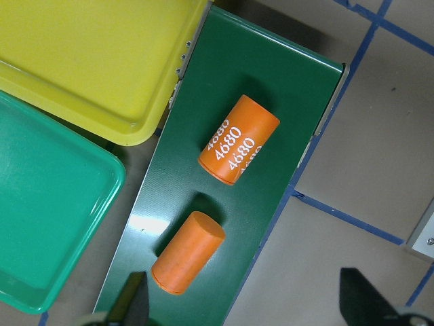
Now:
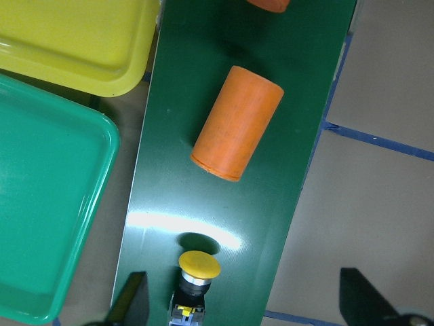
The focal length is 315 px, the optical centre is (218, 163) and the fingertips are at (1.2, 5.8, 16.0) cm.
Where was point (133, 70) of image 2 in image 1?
[147, 128]
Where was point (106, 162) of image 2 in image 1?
[112, 194]
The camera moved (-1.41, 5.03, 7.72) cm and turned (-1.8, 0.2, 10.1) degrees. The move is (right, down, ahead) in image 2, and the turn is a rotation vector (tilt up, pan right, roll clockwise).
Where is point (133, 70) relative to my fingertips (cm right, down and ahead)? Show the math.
In image 1: (147, 128)
Lens distortion: small
Corrected for the turn = (147, 128) rotated by (1.8, -0.2, -10.1) degrees = (140, 131)
Shift in y = 131 - 70 = 61 px
Pixels from centre = 131 - 163 = -32 px
Depth = (focal length · move down - pixels from centre · move ahead) / shift = (315 · 5.03 - (-32) · 7.72) / 61 = (1584.45 - (-247.04)) / 61 = 1831.49 / 61 = 30.0 cm
Right of the camera = (x - centre x) · depth / focal length = (133 - 218) · 30.0 / 315 = -8.1 cm
Down from the camera = (y - centre y) · depth / focal length = (70 - 163) · 30.0 / 315 = -8.9 cm
From the fingertips = (right, down, depth) - fingertips = (-8.1, -8.9, 30.0) - (1.2, 5.8, 16.0) = (-9.3, -14.7, 14.0) cm
Would the fingertips close on that exact spot? no
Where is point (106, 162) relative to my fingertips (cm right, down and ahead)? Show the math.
In image 1: (112, 194)
Lens distortion: small
Corrected for the turn = (112, 194) rotated by (1.8, -0.2, -10.1) degrees = (117, 202)
Shift in y = 202 - 162 = 40 px
Pixels from centre = 202 - 163 = 39 px
Depth = (focal length · move down - pixels from centre · move ahead) / shift = (315 · 5.03 - 39 · 7.72) / 40 = (1584.45 - 301.08) / 40 = 1283.37 / 40 = 32.1 cm
Right of the camera = (x - centre x) · depth / focal length = (106 - 218) · 32.1 / 315 = -11.4 cm
Down from the camera = (y - centre y) · depth / focal length = (162 - 163) · 32.1 / 315 = -0.1 cm
From the fingertips = (right, down, depth) - fingertips = (-11.4, -0.1, 32.1) - (1.2, 5.8, 16.0) = (-12.6, -5.9, 16.1) cm
Would the fingertips close on that exact spot? no
